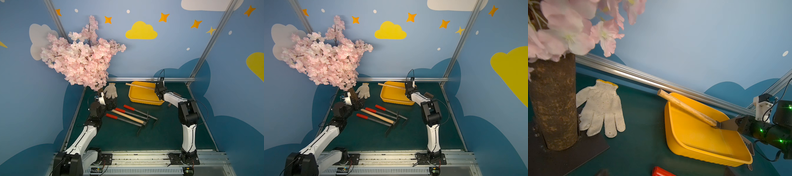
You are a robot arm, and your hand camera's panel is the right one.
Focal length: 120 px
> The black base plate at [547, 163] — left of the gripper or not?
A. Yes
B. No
A.
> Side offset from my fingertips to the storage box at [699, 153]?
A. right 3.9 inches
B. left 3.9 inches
A.
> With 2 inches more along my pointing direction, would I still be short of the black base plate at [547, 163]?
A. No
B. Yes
B.
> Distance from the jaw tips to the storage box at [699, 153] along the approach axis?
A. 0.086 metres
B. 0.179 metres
B.
